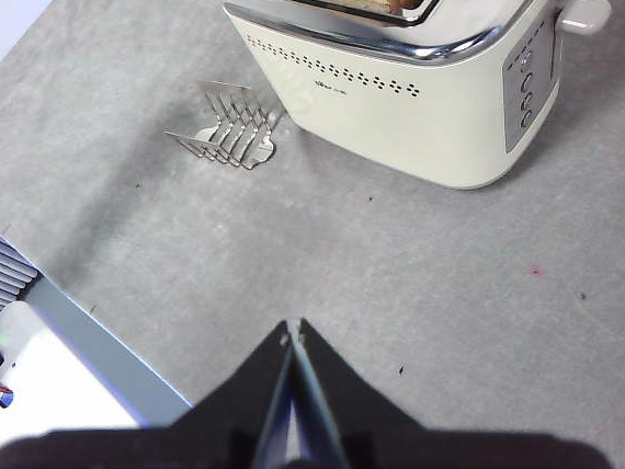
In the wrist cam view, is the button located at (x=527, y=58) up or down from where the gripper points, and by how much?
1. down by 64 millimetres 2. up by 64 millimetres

2. up by 64 millimetres

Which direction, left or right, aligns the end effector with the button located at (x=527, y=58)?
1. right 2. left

1. right

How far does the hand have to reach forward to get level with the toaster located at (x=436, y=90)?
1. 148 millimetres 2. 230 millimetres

2. 230 millimetres

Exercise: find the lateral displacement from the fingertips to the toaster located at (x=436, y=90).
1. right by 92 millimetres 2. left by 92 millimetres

1. right by 92 millimetres

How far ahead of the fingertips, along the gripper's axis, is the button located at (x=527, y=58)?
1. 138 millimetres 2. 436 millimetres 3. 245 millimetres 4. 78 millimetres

3. 245 millimetres

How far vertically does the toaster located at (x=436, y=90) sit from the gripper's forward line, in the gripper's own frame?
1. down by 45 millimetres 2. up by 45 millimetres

2. up by 45 millimetres

